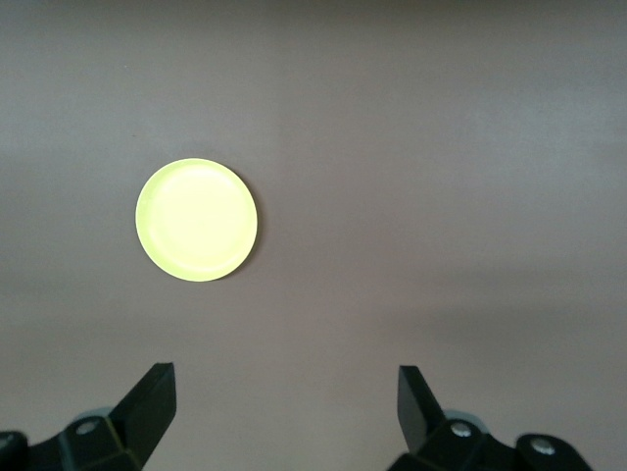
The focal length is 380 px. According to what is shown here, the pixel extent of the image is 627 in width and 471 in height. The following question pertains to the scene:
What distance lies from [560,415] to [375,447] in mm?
298

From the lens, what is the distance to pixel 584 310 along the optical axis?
0.577 metres

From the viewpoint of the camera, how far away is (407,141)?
1.834 ft

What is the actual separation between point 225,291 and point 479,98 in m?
0.478

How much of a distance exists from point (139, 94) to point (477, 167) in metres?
0.516

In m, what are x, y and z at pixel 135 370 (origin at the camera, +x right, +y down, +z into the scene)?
(-0.295, 0.218, 0.615)

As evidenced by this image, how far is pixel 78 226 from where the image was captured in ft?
1.940

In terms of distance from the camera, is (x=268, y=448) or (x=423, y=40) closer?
(x=423, y=40)

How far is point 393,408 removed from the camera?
1.988 feet

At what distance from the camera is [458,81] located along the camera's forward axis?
21.54 inches

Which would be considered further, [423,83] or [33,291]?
[33,291]

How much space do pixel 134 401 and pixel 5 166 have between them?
2.134 ft

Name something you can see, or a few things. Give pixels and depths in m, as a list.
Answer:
- table (284,387): 0.609 m

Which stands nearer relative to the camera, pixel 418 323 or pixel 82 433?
pixel 82 433

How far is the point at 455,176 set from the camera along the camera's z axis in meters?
0.562

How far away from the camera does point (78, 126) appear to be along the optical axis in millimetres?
574

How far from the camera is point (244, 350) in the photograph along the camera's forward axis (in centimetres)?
60.4

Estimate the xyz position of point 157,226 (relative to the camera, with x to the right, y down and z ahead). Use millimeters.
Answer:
(-244, -17, 580)
